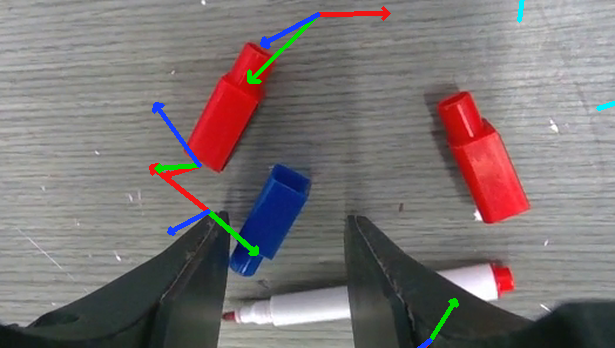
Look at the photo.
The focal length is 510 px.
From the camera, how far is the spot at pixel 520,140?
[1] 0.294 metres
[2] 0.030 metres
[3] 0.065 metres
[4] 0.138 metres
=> [4]
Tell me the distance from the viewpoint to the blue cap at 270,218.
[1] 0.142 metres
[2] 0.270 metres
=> [1]
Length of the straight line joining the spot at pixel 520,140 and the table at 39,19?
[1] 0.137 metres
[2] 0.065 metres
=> [1]
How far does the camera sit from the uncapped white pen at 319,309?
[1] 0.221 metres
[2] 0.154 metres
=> [2]
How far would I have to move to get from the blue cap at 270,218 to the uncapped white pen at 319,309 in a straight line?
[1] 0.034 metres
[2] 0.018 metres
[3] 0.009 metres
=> [1]
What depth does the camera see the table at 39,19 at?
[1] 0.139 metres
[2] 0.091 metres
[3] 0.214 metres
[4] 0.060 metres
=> [1]
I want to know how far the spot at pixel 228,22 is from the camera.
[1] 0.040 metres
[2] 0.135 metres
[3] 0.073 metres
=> [2]
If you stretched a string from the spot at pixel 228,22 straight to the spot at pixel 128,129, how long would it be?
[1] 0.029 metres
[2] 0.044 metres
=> [2]
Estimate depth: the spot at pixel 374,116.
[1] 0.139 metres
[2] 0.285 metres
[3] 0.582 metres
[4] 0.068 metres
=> [1]
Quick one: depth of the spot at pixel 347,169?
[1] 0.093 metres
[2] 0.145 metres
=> [2]
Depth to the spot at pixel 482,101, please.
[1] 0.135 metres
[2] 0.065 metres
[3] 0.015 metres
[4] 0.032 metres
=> [1]
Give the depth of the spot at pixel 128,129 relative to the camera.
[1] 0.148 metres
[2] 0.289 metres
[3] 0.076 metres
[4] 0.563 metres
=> [1]
